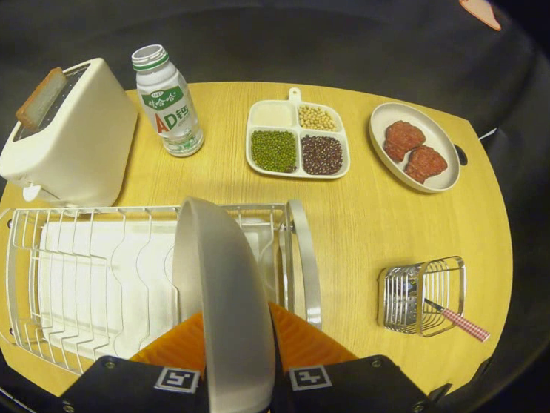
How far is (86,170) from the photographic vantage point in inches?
8.42

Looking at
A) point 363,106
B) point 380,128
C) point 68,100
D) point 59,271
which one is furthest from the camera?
point 363,106

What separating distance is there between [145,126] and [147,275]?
0.937 ft

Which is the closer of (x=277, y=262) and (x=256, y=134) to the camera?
(x=277, y=262)

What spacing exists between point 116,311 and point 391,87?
69.4cm

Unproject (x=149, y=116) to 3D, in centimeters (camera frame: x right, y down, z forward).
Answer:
(-14.5, -12.4, 24.3)

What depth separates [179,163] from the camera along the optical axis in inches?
13.36

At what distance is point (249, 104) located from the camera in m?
0.400

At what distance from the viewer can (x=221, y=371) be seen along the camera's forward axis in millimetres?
61

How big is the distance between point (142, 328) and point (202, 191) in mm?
231

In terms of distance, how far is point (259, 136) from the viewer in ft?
1.156

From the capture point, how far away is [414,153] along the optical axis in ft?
1.220

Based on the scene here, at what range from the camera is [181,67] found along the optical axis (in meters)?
0.387

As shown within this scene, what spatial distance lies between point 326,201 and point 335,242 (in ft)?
0.225

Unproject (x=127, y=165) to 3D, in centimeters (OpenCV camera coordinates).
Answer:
(-23.1, -7.6, 32.9)

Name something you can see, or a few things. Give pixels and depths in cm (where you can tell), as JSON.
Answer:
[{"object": "small wire basket", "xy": [424, 295]}, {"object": "bottle", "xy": [168, 102], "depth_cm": 22.6}, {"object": "toaster", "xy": [72, 135], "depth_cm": 17.9}, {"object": "spoon", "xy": [458, 321]}, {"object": "plate", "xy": [225, 305], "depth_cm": 8.1}, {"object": "oval dish", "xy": [416, 146], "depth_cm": 38.3}]

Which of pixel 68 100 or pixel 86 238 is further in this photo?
pixel 86 238

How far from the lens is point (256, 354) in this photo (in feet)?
0.237
